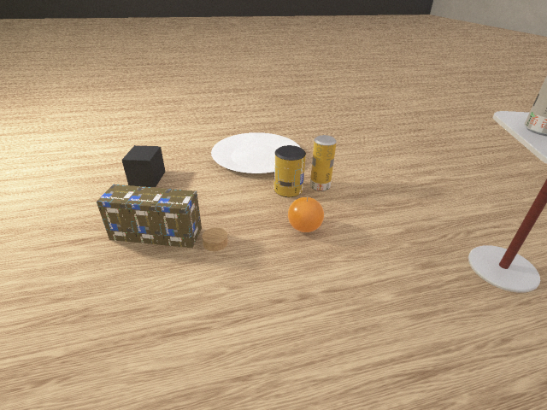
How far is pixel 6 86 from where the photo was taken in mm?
1536

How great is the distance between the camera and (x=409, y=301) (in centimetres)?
58.2

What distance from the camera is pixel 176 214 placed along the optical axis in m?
0.637

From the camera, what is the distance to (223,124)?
4.001 feet

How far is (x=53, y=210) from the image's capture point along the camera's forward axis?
0.777m

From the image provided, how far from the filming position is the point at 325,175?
0.834 metres

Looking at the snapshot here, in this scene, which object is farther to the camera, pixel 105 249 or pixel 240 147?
pixel 240 147

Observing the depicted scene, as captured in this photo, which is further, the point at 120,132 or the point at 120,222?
the point at 120,132

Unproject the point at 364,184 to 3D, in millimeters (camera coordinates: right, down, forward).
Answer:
(242, -56, 899)

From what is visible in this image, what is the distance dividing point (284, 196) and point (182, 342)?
43.2cm

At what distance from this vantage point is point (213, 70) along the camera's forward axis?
1.843 m

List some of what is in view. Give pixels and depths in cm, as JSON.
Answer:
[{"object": "cylinder", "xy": [214, 239], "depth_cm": 67.4}, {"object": "plate", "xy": [249, 152], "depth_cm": 103.0}, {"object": "can", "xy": [289, 171], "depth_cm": 79.2}, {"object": "box", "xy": [144, 166], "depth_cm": 83.2}]

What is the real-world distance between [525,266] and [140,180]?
2.827ft

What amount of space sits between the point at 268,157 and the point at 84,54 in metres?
1.795

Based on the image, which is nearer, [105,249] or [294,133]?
[105,249]

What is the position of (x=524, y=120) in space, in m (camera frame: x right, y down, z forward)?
(0.404, -0.137, 0.545)

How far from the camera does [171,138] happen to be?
111.0cm

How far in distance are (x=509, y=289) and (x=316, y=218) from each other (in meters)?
0.365
